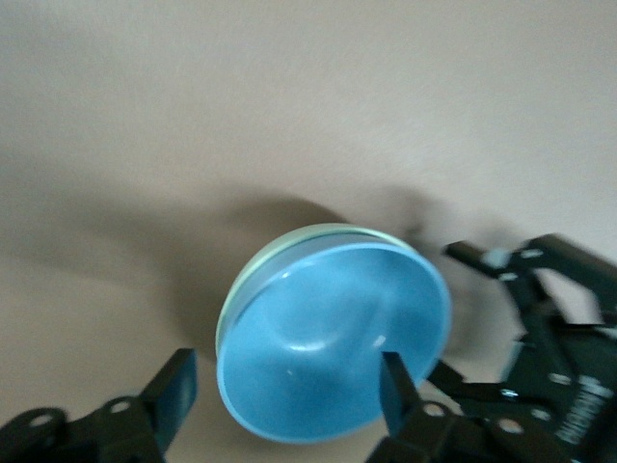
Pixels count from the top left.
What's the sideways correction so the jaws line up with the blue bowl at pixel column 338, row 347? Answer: right by 0.029 meters
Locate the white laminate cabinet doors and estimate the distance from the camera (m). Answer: This photo doesn't show any white laminate cabinet doors.
